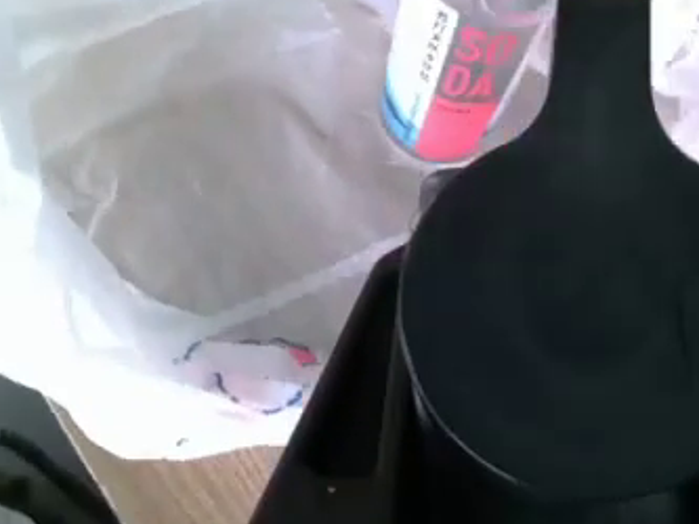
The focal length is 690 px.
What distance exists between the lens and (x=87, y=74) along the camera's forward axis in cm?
35.5

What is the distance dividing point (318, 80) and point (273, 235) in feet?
0.285

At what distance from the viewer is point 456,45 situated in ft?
0.795

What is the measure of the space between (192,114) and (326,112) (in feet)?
0.218

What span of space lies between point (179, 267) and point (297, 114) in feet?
0.325

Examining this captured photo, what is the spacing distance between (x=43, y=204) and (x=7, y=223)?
0.042 ft

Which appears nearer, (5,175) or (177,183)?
(5,175)

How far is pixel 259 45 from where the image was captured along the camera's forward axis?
1.229 feet

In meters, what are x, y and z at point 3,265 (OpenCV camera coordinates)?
(-0.118, 0.002, 0.262)

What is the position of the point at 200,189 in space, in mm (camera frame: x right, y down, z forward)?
(-71, -35, 359)

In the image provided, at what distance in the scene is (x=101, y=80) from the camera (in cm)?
35.9

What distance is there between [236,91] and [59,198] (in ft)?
0.324

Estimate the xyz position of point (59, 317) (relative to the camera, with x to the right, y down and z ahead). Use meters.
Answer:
(-0.106, 0.021, 0.277)

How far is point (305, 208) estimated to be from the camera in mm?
361

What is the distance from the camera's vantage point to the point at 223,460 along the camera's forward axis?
12.82 inches

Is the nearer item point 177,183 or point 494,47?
point 494,47

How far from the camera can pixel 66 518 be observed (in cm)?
35.3

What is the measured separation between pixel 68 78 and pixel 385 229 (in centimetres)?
16.3

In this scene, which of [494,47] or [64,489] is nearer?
[494,47]

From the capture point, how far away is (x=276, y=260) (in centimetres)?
35.3

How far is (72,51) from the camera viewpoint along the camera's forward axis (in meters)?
0.344
